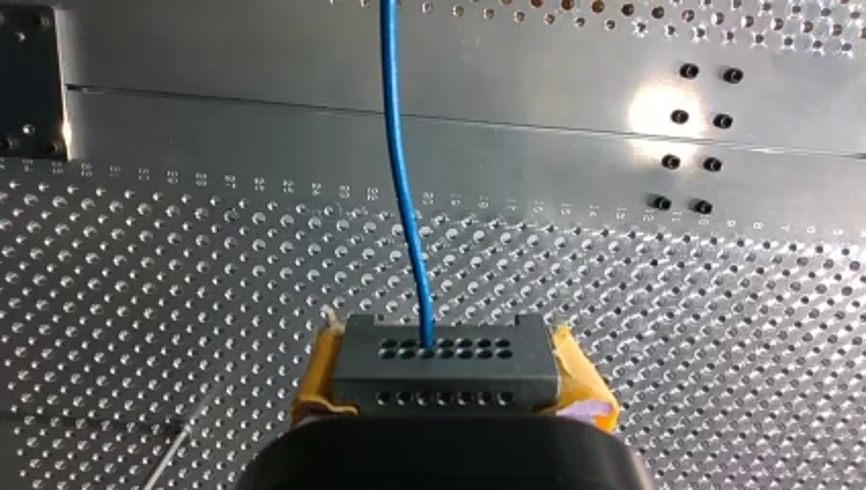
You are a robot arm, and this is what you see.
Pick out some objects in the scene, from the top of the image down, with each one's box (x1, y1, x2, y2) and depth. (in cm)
black metal bracket: [0, 4, 67, 161]; 40.9 cm
black screw: [723, 67, 743, 84]; 41.3 cm

